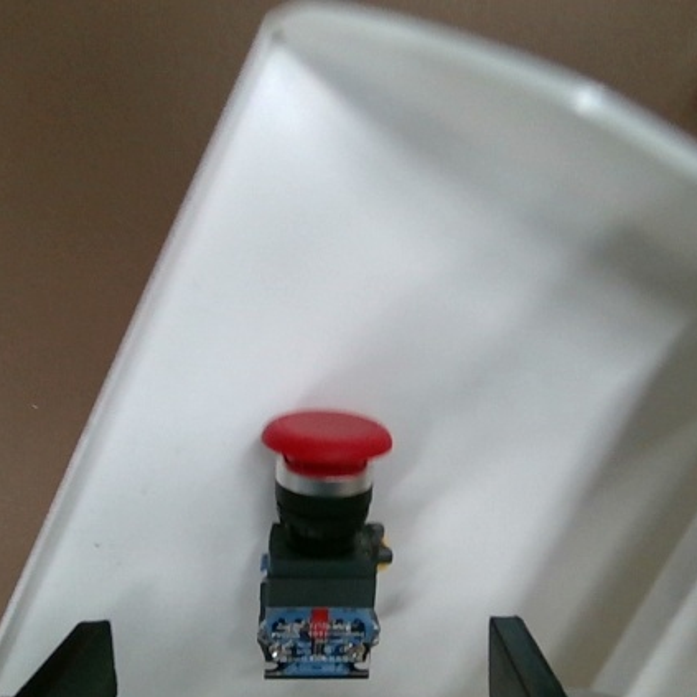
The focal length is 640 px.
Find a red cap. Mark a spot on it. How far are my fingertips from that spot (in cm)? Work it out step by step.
Where the fingertips would meet: at (301, 630), depth ~ 16.4 cm
Red cap: at (323, 444), depth ~ 20.1 cm
Ahead = object depth - fingertip depth = 20.1 - 16.4 = 3.7 cm
Right of the fingertips ~ 0.5 cm
Down from the fingertips ~ -4.5 cm
Total distance = sqrt(ahead**2 + right**2 + down**2) = sqrt(3.7**2 + 0.5**2 + (-4.5)**2) = 5.8 cm
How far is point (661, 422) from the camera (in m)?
0.225
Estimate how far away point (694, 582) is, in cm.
16.5
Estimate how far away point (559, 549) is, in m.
0.246
